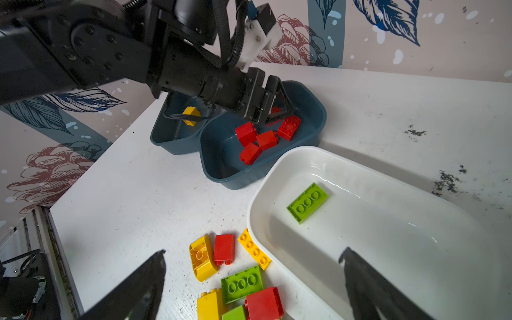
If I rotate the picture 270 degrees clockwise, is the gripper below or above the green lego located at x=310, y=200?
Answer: below
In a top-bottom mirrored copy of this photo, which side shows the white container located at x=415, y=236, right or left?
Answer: right
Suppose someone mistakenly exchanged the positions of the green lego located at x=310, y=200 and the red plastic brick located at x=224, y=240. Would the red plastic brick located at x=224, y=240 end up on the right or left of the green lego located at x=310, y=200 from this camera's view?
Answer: right
